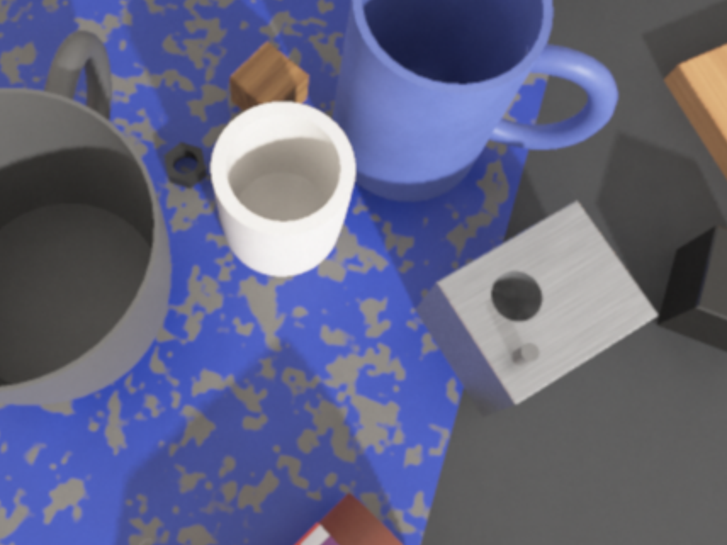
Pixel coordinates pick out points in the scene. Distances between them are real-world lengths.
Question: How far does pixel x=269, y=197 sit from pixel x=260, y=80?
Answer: 48 mm.

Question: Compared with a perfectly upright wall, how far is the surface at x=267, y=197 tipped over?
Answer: 90°.

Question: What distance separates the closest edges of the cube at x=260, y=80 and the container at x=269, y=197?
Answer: 13 mm.

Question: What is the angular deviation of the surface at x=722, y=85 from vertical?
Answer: 90°.

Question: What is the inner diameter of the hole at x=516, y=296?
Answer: 19 mm.

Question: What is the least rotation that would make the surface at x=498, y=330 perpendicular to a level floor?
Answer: 90°.

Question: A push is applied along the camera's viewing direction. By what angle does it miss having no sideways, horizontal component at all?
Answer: 16°.

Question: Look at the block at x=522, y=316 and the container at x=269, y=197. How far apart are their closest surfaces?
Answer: 42 mm.

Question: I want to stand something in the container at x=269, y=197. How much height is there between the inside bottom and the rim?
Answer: 55 mm.

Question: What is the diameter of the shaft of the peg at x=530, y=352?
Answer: 6 mm.

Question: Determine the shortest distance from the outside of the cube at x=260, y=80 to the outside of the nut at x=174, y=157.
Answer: 27 mm.

